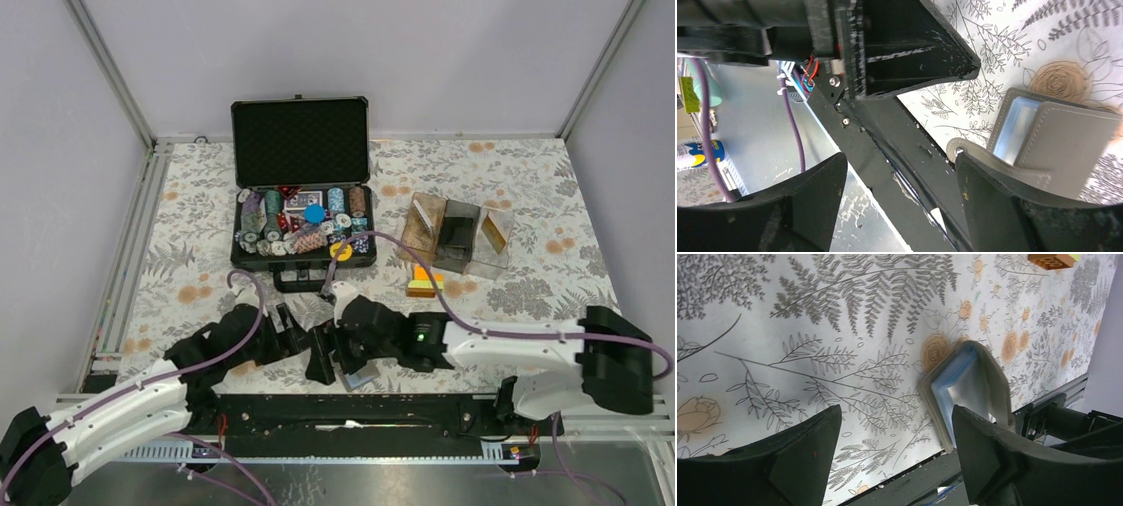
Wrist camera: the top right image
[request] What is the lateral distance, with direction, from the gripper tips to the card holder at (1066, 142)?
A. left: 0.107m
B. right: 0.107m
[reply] B
